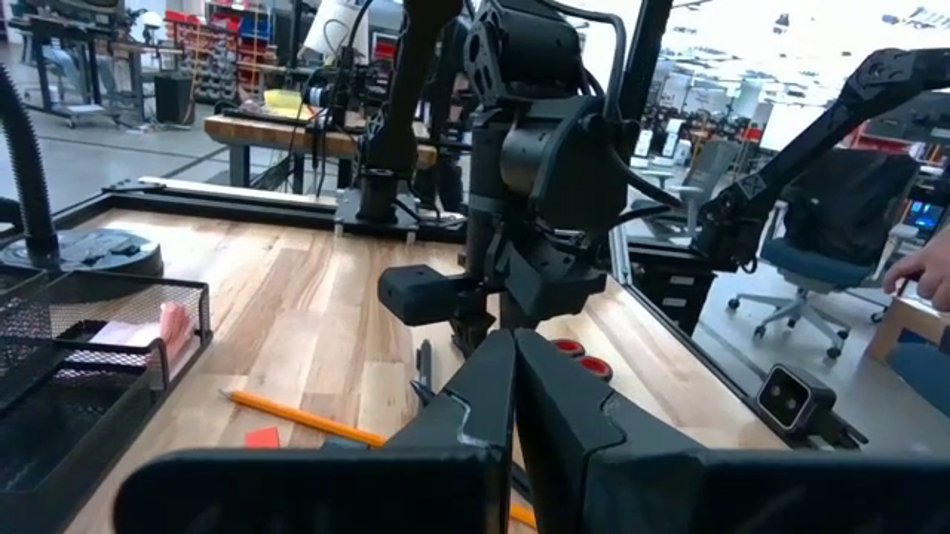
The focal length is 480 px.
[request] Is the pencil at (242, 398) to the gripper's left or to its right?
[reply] Looks like left.
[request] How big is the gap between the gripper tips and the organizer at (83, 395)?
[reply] The organizer at (83, 395) is 340mm away.
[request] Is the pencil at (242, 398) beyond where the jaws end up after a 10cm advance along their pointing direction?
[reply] Yes
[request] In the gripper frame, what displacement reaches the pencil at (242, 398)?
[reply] It's 182mm to the left, 150mm down and 198mm forward in the gripper's frame.
